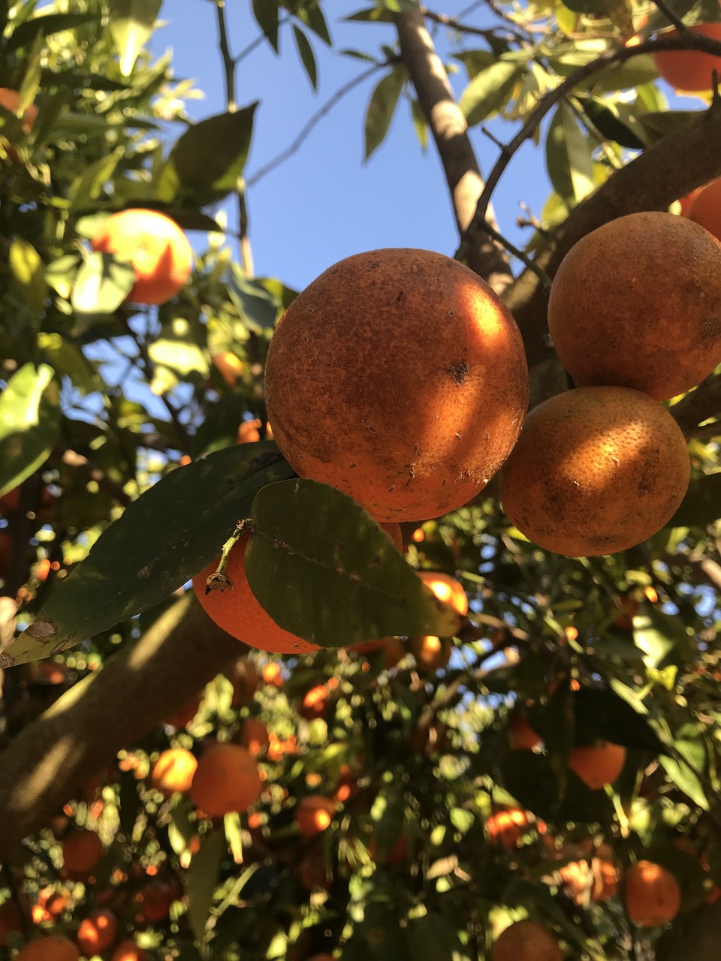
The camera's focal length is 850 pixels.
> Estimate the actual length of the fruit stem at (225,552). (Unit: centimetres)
2.3 cm
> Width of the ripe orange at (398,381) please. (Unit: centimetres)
7.8 cm
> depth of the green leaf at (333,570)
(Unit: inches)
8.5 in
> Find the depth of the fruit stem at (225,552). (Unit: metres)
0.250 m
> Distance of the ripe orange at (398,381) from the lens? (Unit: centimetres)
24.2 cm
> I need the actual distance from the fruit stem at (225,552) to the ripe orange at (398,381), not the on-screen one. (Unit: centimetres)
7.1 cm
